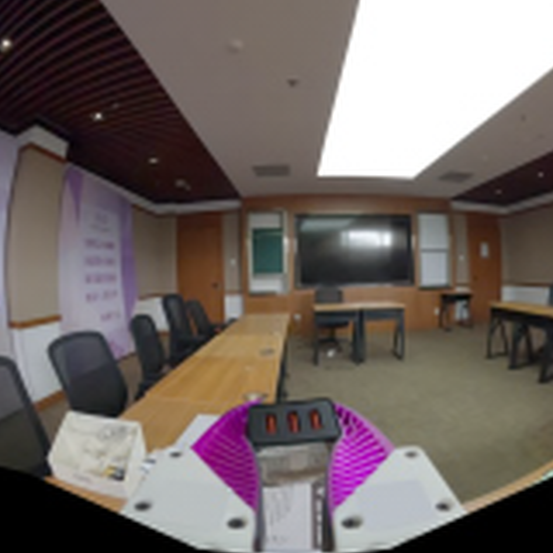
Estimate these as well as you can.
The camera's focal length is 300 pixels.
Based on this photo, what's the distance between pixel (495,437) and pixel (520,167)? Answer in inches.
147.8
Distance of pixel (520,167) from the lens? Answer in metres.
3.069
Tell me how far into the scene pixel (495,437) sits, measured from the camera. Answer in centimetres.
145.8
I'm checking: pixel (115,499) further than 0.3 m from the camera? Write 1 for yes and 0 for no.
1
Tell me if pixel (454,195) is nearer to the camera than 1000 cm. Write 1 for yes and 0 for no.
1
